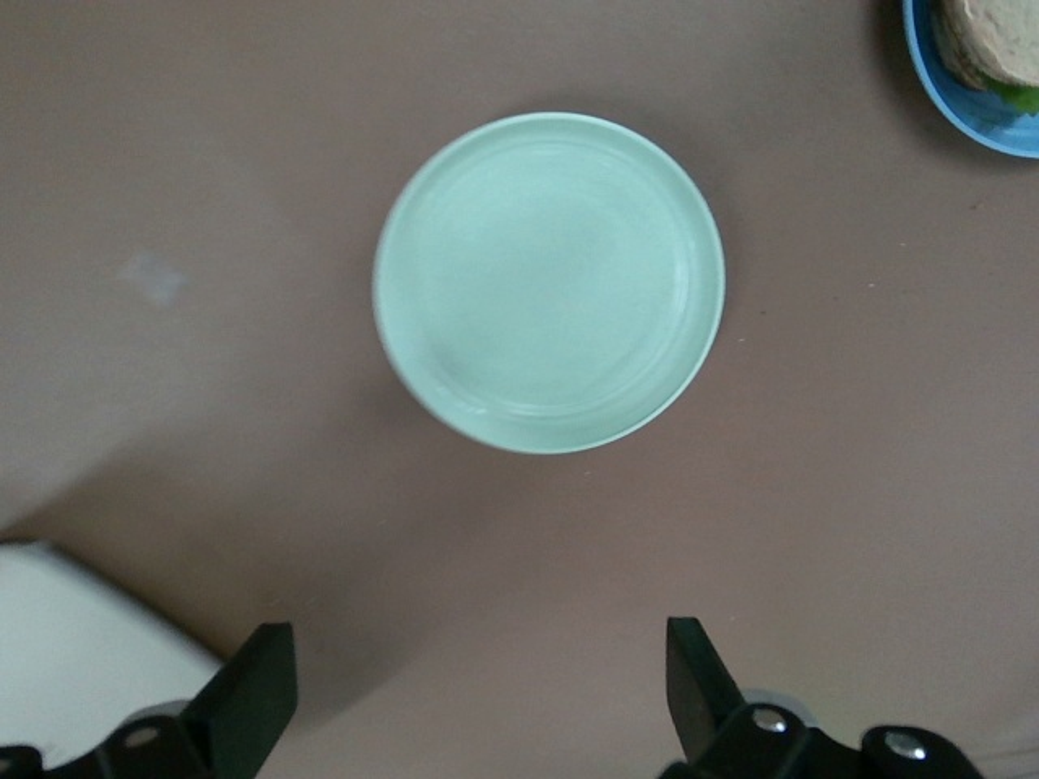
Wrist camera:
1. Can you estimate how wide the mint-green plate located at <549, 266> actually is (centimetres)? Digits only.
20.2
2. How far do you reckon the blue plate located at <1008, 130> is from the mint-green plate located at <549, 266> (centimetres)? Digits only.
25.7
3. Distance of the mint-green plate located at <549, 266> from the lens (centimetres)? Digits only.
37.2
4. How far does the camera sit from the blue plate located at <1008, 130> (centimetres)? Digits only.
33.6
